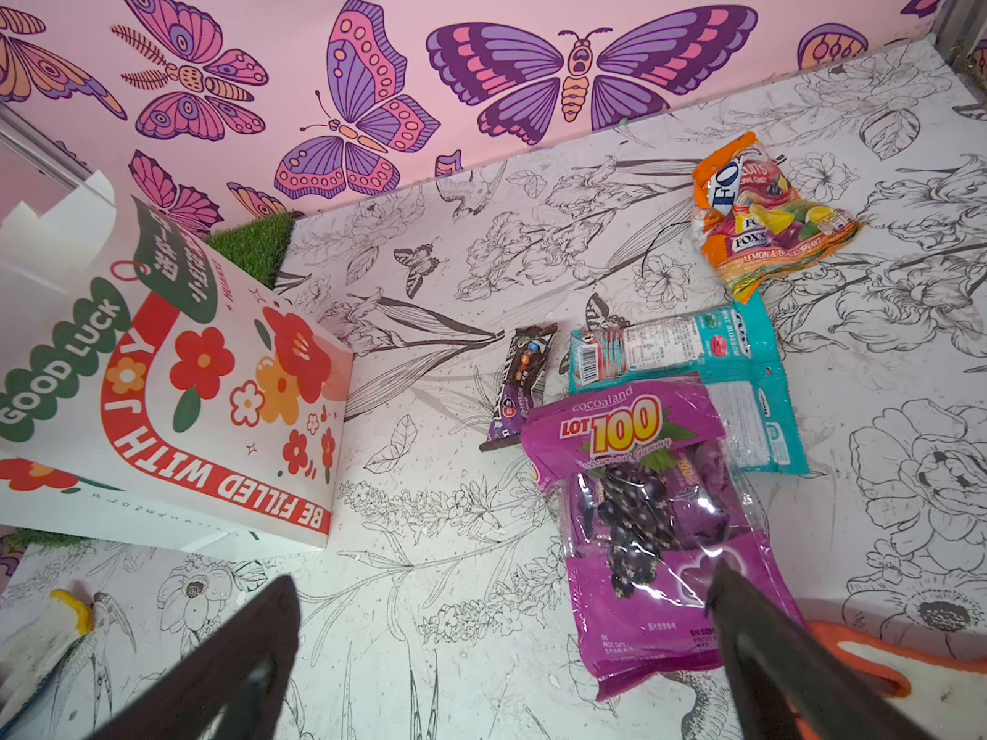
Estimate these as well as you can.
Query: If the brown bar near <517, 385> and the orange packet near <762, 211> are sorted by x with reverse=True, which ends up last, the brown bar near <517, 385> or the orange packet near <762, 211>?
Result: the brown bar
Query: Would a small rightward shift of the gripper, as seen by the wrist camera, take it toward or away from the orange packet near <762, 211>?
Result: toward
Query: To bring the orange glove near <884, 646> to the middle of the view, should the image content be dragged left or right?
Result: left
Query: Two claims: the orange glove near <884, 646> is to the left of the teal packet near <691, 359>, or the orange glove near <884, 646> is to the right of the teal packet near <691, 359>, from the camera's view. Which direction appears in the true claim: right or left?
Result: right
Query: Suppose both were swapped for identical balls at the same spots. Which ball would appear tinier, the brown bar near <517, 385> or the orange glove near <884, 646>?
Result: the brown bar
Query: If a portrait-mode effect kept the foreground crisp and blurred the background, which of the orange glove near <884, 646> or the orange packet near <762, 211> would end up blurrier?
Result: the orange packet
